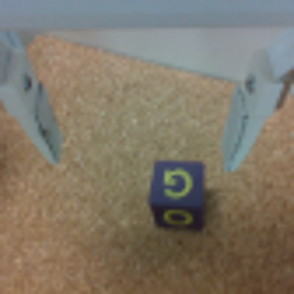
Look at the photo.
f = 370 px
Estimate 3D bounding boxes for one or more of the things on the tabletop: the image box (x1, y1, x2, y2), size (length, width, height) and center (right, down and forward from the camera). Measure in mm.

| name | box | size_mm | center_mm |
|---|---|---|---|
| purple letter cube | [150, 161, 203, 231] | [34, 33, 36] | [21, 34, 250] |

